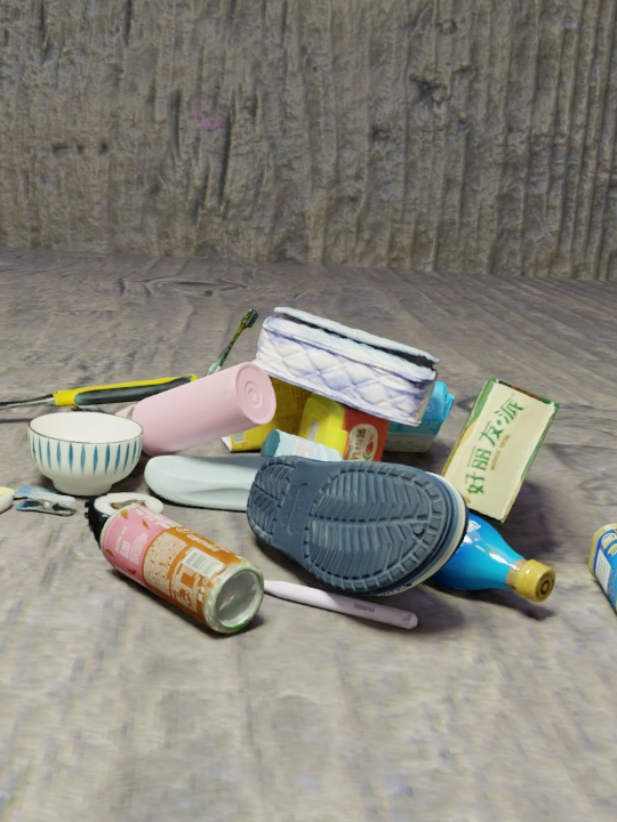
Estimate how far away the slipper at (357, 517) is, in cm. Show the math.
Opposite edges: (246, 518), (465, 532)
Physical size across the line of sight ~ 18.1 cm
Size in pixels = sqrt((465 - 246)**2 + (532 - 518)**2) = 219 px
Focal length ~ 1050 px
Distance from the camera = focal length * physical size / size in pixels = 1050 * 18.1 / 219 = 86.8 cm
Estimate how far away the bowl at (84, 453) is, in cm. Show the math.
Opposite edges: (30, 450), (141, 450)
Physical size across the line of sight ~ 11.3 cm
Size in pixels = 141 - 30 = 111 px
Distance from the camera = focal length * physical size / size in pixels = 1050 * 11.3 / 111 = 106.9 cm
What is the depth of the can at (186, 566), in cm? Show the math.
Opposite edges: (87, 511), (258, 611)
Physical size across the line of sight ~ 15.5 cm
Size in pixels = sqrt((258 - 87)**2 + (611 - 511)**2) = 198 px
Distance from the camera = focal length * physical size / size in pixels = 1050 * 15.5 / 198 = 82.2 cm
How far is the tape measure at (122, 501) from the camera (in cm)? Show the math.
Opposite edges: (90, 530), (157, 499)
Physical size across the line of sight ~ 6.7 cm
Size in pixels = sqrt((157 - 90)**2 + (530 - 499)**2) = 74 px
Distance from the camera = focal length * physical size / size in pixels = 1050 * 6.7 / 74 = 95.1 cm
